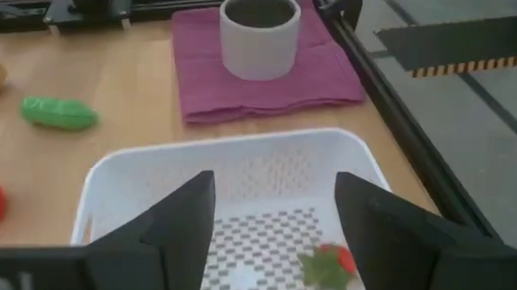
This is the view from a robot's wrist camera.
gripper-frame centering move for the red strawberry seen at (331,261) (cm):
right by 6; down by 12
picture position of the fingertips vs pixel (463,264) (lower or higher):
higher
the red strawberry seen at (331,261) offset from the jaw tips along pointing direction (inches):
4
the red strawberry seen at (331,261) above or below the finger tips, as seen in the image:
below
